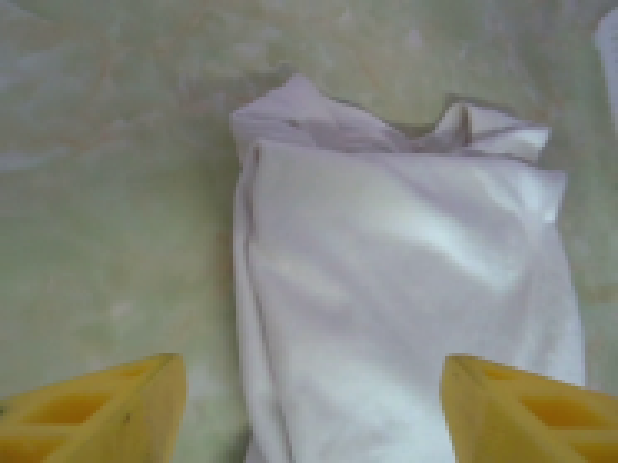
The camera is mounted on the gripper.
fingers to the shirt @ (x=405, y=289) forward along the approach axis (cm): 8.2
